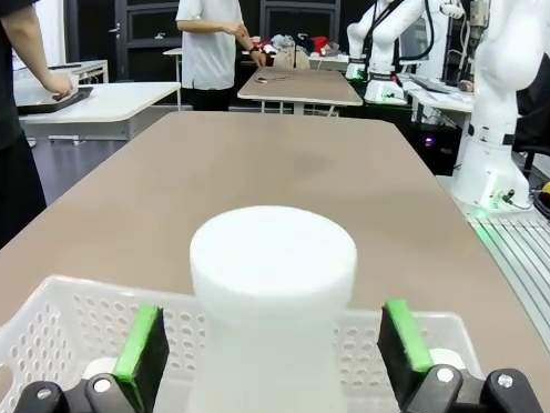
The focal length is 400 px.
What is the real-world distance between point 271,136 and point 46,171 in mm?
2924

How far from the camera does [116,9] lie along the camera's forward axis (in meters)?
4.348

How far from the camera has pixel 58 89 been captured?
3.405ft

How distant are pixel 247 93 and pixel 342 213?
146.0cm

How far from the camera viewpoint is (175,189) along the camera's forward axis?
0.585 metres

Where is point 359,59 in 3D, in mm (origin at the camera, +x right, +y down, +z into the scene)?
(559, -967, 2490)

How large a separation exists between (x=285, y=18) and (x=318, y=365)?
15.535 ft

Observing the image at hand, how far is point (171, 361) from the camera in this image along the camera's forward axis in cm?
26.4

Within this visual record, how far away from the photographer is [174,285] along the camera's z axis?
1.234 feet

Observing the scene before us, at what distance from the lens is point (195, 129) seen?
878 mm

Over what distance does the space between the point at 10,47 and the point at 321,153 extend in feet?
2.559

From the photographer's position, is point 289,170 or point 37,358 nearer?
point 37,358

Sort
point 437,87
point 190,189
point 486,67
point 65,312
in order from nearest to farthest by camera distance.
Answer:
point 65,312, point 190,189, point 486,67, point 437,87

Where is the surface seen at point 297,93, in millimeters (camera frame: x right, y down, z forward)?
(110, -546, 1899)

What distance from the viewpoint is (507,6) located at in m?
3.321

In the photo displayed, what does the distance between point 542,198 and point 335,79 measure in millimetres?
1693

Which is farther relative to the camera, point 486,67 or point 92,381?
point 486,67

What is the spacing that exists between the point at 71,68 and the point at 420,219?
3.765m

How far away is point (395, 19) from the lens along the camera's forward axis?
5.536 feet

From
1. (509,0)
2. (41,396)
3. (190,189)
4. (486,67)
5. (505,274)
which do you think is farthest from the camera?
(509,0)

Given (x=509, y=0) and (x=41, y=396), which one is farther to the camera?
(x=509, y=0)

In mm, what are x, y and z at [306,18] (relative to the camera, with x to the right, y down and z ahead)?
(366, -2174, 4301)

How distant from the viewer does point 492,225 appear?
795 millimetres
